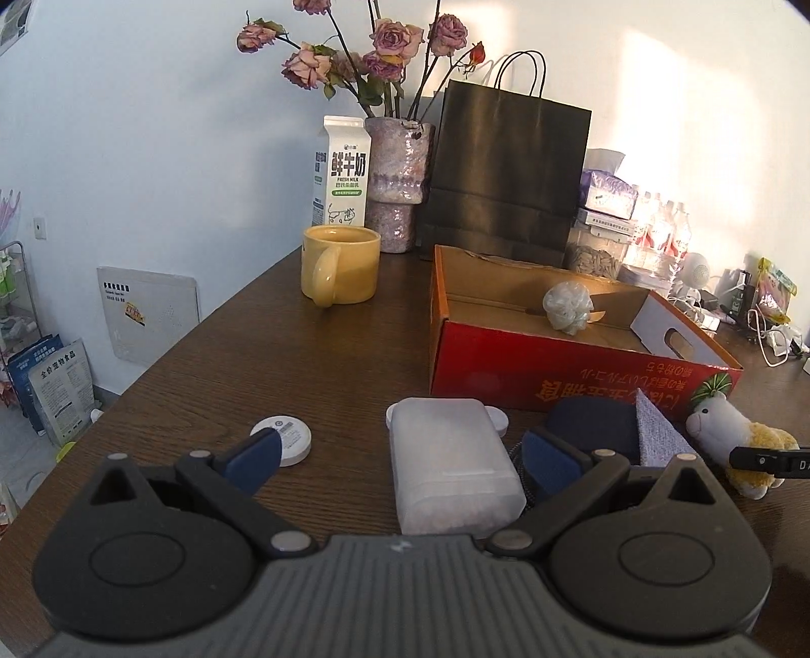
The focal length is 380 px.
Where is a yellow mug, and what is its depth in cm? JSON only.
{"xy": [338, 256], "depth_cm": 39.8}
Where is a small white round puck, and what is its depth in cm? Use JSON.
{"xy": [296, 437], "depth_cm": 23.4}
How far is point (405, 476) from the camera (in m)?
0.183
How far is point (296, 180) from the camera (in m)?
0.729
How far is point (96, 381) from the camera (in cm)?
111.6
